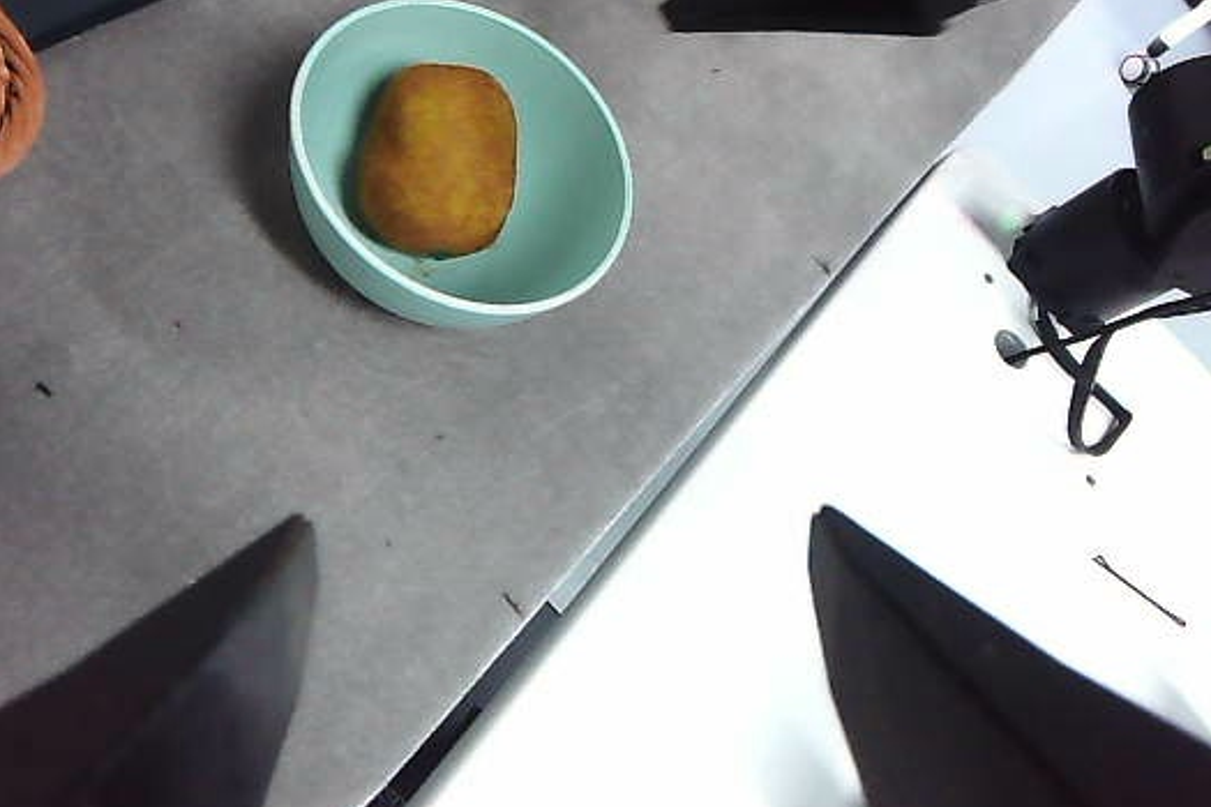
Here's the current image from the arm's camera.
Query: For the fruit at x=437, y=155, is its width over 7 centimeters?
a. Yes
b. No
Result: b
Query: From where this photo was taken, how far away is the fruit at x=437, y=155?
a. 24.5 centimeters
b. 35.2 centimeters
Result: b
